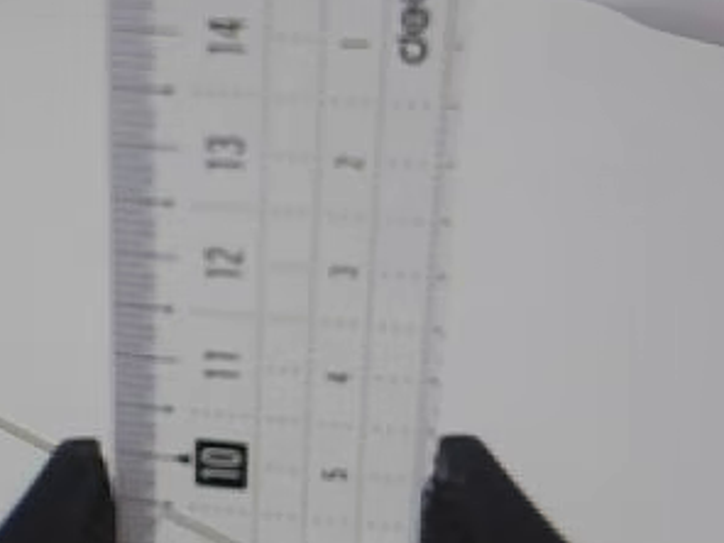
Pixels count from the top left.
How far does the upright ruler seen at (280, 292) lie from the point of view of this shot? The upright ruler seen at (280, 292) sits about 4.1 in away.
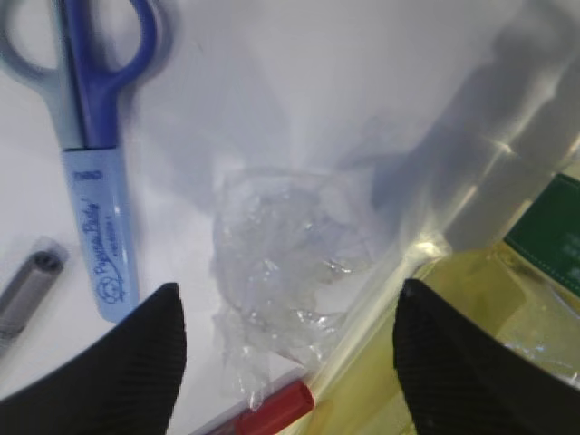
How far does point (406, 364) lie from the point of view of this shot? Point (406, 364) sits about 4.3 in away.
